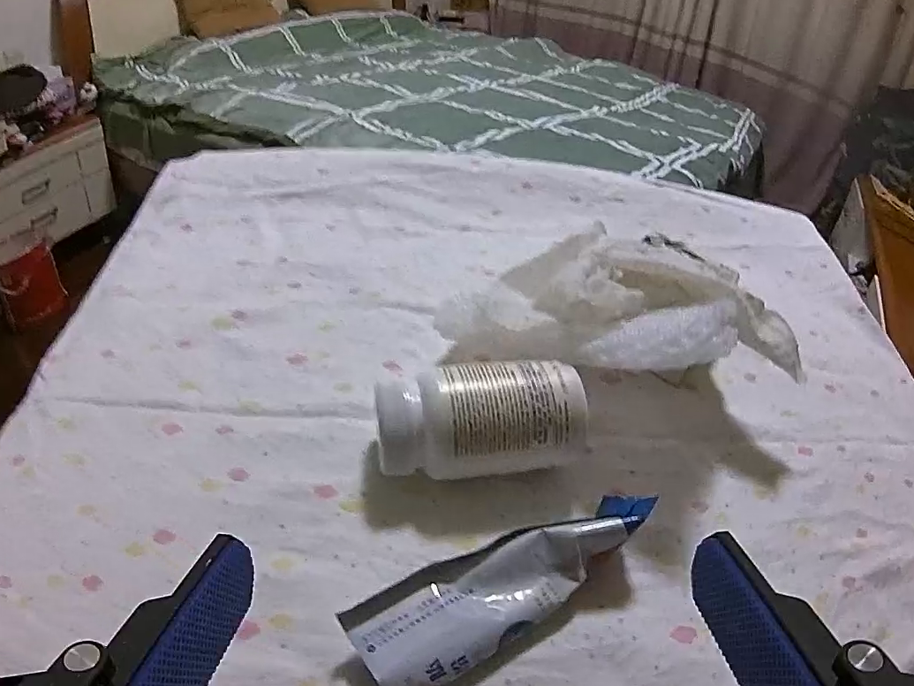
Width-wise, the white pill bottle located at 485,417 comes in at 46 millimeters.
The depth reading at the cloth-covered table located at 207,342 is 279 millimeters.
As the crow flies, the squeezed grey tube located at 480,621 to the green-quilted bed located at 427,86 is 1549 millimeters.
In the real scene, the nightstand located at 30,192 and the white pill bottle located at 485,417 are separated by 1883 millimeters, point to point.
